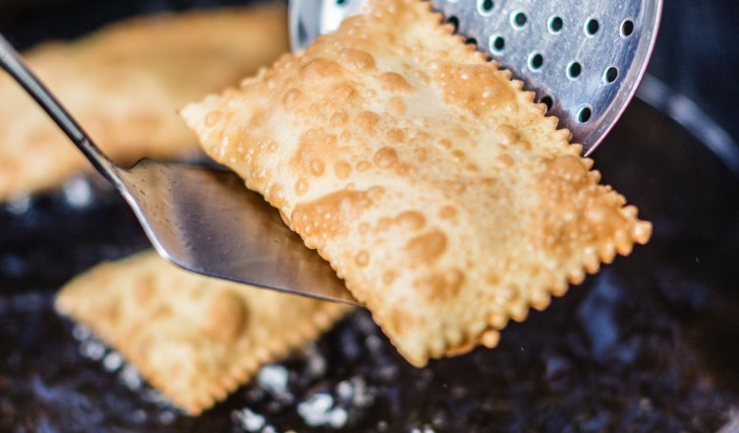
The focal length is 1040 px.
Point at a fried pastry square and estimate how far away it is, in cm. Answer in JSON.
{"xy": [192, 325], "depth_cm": 47.2}
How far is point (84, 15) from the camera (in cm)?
59.9
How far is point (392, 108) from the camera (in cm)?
36.4
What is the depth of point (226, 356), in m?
0.469
